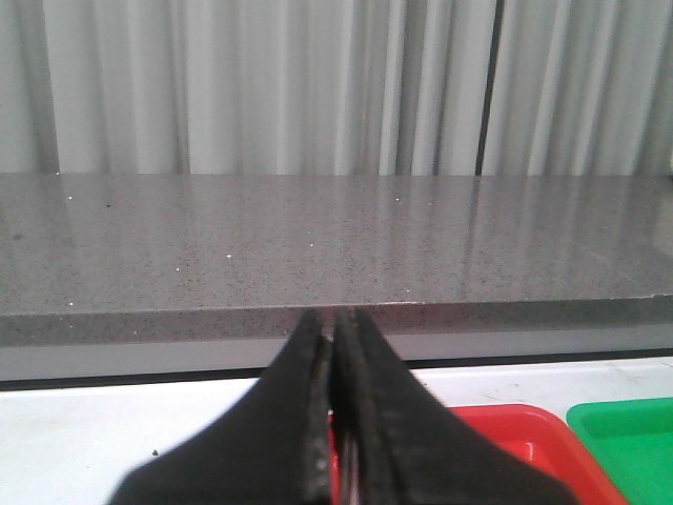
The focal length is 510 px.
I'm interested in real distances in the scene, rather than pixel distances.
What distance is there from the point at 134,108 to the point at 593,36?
3.459 ft

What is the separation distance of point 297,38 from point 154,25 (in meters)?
0.294

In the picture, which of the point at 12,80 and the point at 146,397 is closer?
the point at 146,397

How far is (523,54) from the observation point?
1196 mm

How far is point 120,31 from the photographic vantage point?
1069 mm

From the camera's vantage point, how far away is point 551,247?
82.3 cm

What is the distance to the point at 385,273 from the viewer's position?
703 mm

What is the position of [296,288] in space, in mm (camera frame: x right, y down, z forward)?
(-52, 75, 644)

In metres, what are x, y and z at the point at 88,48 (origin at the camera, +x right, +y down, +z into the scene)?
(-0.514, -0.373, 1.076)

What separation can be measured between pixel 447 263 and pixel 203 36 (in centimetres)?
70.0

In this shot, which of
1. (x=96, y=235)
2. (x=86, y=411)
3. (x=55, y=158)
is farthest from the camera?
(x=55, y=158)

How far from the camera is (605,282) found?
0.699 meters

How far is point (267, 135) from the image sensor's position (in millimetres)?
1173

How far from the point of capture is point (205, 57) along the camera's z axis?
108.0 centimetres

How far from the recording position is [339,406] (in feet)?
0.338

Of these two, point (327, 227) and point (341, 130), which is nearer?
point (327, 227)

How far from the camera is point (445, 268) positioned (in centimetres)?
72.2

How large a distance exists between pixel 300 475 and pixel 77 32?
1.204m

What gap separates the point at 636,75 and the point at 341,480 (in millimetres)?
1441

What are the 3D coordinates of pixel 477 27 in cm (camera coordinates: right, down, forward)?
(30.8, -44.1, 113.9)

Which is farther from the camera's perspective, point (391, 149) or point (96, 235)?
point (391, 149)

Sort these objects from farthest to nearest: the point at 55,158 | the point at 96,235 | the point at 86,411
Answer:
the point at 55,158, the point at 96,235, the point at 86,411

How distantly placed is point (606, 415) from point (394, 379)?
0.547 metres
